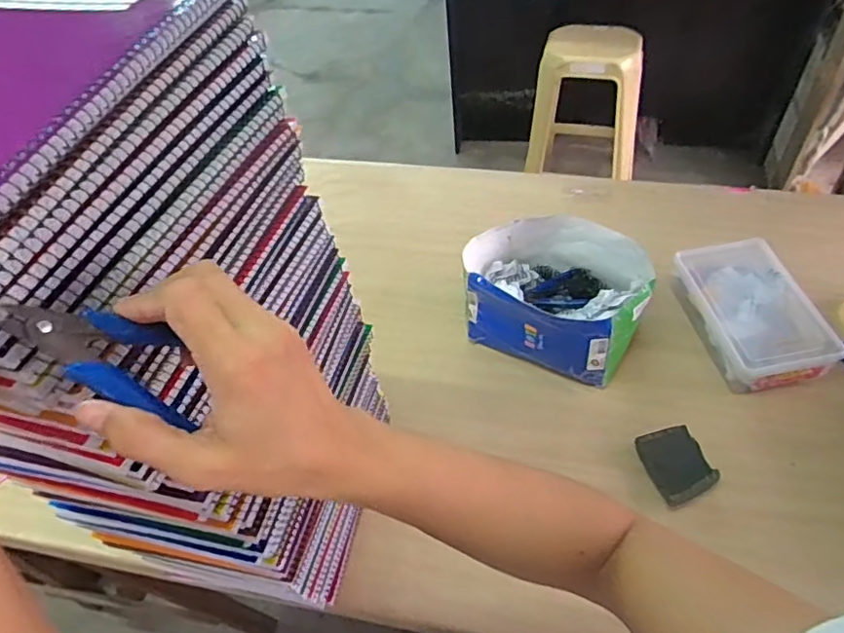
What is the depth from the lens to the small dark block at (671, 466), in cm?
71.5
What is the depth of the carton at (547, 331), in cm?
82.9
